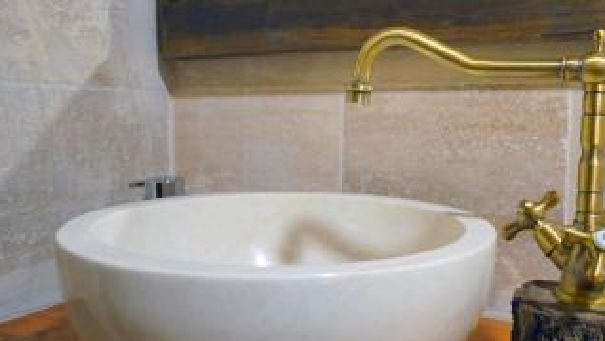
Operator: Is the brass faucet more than 0.3 m from where the picture was taken?
Robot: yes
Operator: Camera distance of the white ceramic sink bowl?
Robot: Somewhere near 0.490 m.
Operator: From the camera, how far is the spot at pixel (136, 315)?
Robot: Approximately 0.503 m.
Operator: Which one is closer to the lens, the spot at pixel (233, 79) or the spot at pixel (12, 290), in this image?
Robot: The spot at pixel (12, 290).
Operator: What's the camera depth reading for the dark wood beam near (449, 6)?
Robot: The depth is 0.859 m.
Operator: The spot at pixel (12, 52) is how far from the camera?
Robot: Around 0.835 m.
